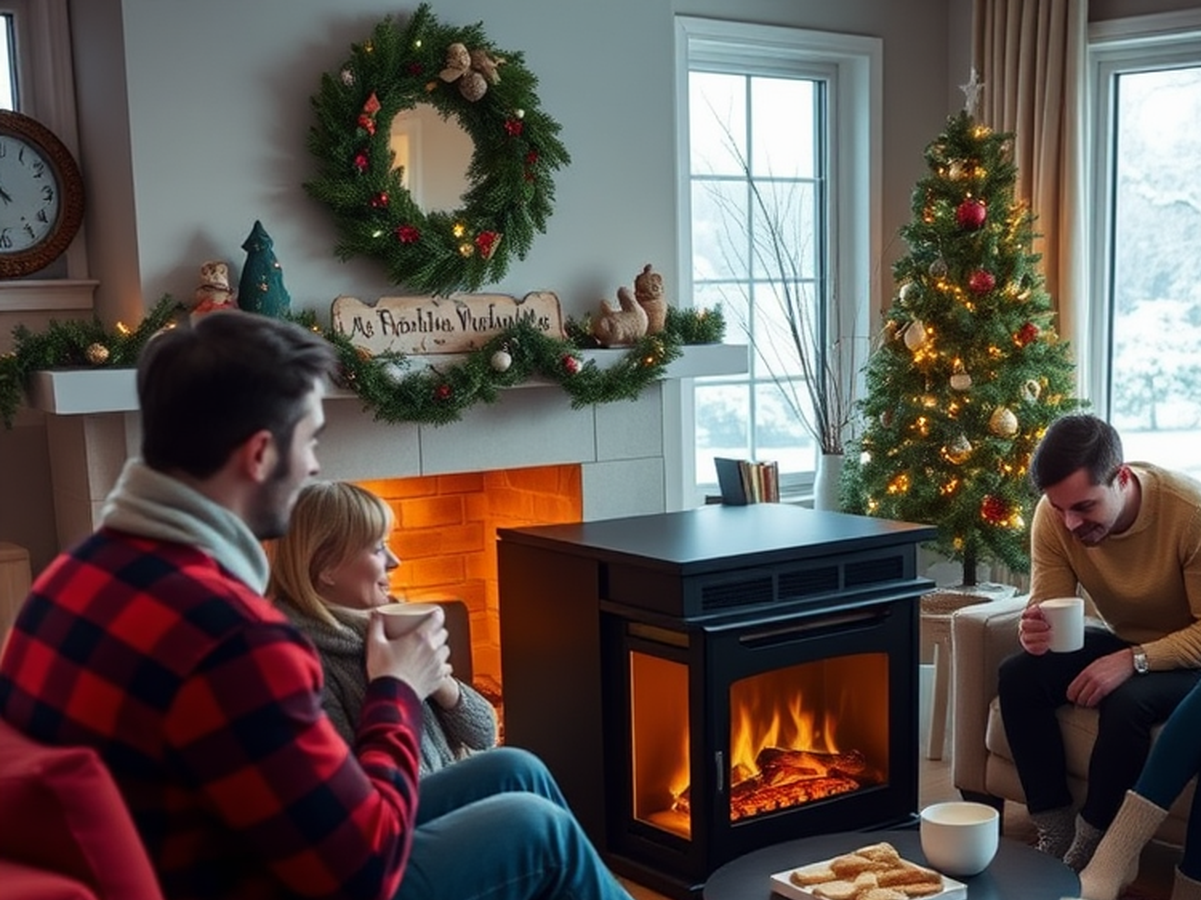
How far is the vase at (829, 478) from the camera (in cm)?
567.2
